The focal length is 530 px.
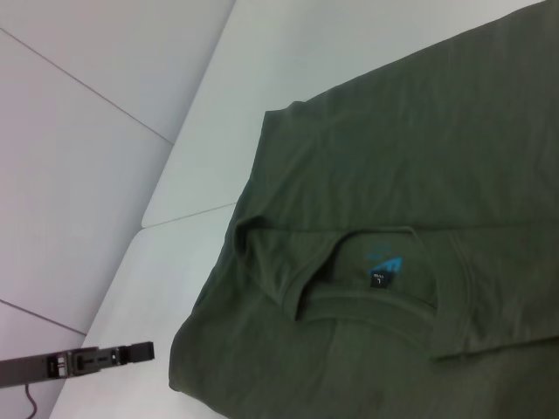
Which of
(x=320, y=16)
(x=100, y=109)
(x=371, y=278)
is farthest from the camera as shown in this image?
(x=100, y=109)

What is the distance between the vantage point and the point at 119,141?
0.964 meters

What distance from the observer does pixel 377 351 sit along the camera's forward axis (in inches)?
15.90

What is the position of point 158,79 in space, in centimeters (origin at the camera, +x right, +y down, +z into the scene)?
(-24.3, -25.3, 102.2)

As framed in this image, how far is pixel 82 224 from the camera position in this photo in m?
0.913

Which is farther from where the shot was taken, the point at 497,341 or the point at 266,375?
the point at 266,375

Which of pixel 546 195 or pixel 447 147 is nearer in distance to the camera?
pixel 546 195

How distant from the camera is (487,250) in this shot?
377 millimetres

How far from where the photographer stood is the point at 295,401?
0.442 metres

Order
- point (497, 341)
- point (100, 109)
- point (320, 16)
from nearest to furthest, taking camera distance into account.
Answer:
point (497, 341) → point (320, 16) → point (100, 109)

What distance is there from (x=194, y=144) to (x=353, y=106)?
411mm

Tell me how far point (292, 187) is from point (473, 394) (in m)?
0.329

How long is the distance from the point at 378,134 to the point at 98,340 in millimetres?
560

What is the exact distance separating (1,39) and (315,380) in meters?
0.757

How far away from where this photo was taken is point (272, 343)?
501 millimetres

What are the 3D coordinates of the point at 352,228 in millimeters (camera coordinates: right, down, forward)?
(63, 16, 497)

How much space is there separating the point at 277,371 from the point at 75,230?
0.564 metres

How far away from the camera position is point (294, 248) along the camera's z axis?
54.7 cm

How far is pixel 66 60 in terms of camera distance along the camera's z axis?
0.916 m

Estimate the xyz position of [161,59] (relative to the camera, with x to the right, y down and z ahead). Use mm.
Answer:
(-239, -293, 1027)

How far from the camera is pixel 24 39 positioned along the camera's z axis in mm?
876

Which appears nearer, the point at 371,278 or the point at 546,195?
the point at 546,195

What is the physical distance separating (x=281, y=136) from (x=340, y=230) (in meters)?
0.219
